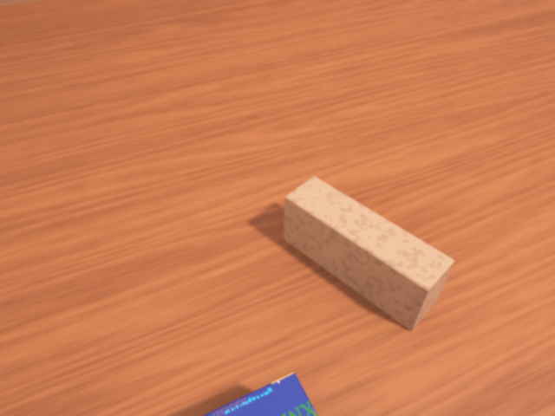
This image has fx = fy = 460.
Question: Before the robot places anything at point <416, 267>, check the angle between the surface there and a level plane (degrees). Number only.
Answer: 0

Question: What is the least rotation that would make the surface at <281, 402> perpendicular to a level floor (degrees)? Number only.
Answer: 90

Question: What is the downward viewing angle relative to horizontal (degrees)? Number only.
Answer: 45

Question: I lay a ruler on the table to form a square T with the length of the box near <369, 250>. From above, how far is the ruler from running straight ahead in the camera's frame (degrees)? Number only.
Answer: 44

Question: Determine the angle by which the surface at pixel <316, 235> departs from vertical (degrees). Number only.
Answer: 0

